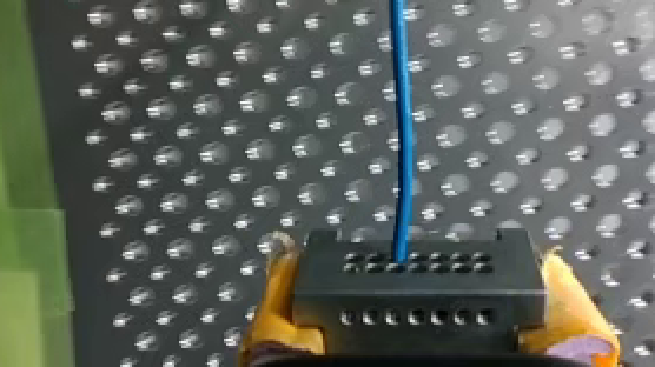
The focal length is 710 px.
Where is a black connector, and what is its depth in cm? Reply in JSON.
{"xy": [418, 290], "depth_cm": 11.4}
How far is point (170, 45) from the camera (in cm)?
29.4
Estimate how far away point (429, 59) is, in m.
0.282
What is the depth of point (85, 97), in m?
0.301
